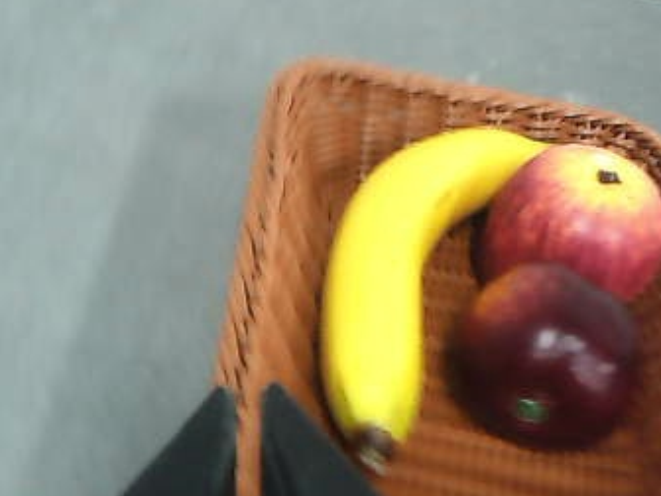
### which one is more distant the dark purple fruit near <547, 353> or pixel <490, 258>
Pixel <490, 258>

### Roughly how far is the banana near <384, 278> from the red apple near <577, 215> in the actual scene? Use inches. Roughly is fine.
3 inches

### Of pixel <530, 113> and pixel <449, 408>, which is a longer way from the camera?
Pixel <530, 113>

